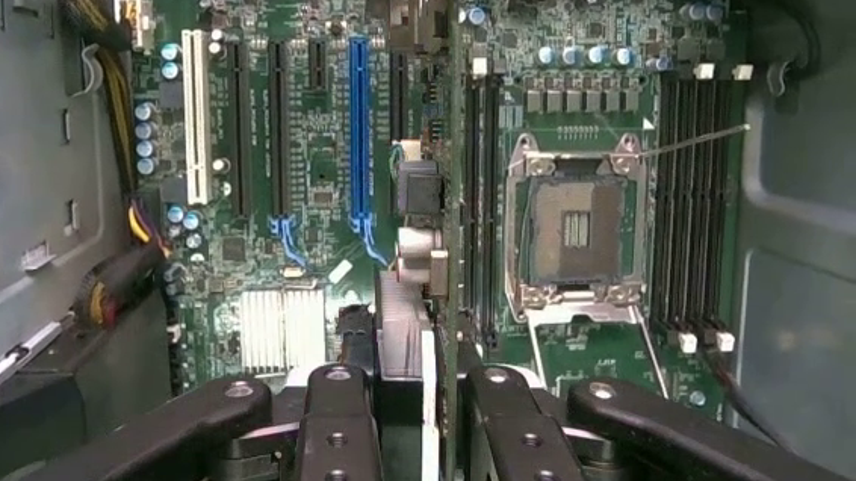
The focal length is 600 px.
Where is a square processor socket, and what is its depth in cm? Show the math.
Location: (575, 230)
Endpoints: (576, 181), (580, 282)
Span in pixels = √((580 − 576)² + (282 − 181)²) = 101 px
True span ≈ 5.5 cm
Distance = focal length × true span / span in pixels = 600 × 5.5 / 101 = 32.7 cm
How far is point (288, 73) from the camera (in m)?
0.30
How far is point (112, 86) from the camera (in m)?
0.28
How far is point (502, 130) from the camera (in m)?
0.31
